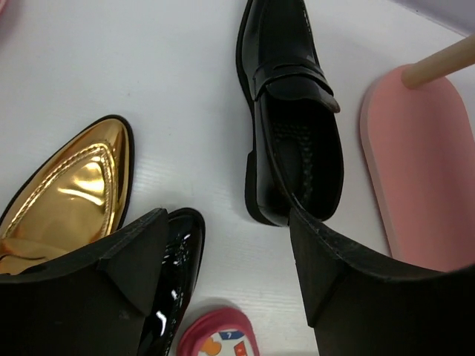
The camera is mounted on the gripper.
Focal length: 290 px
Suppose a hand passes sideways just in front of the lens, blocking the pink flip-flop at <223, 333> later than the black loafer at <295, 157>. From which side, right or left, did it enter?
(a) right (b) left
(a) right
If this photo were mirrored left-to-right, would the black loafer at <295, 157> then appear to the left of the shiny gold loafer at <73, 202>?
(a) yes (b) no
(a) yes
After a vertical cut through the gripper's center, which piece, right or left, should I keep to hold on to the shiny gold loafer at <73, 202>?
(a) left (b) right
(a) left
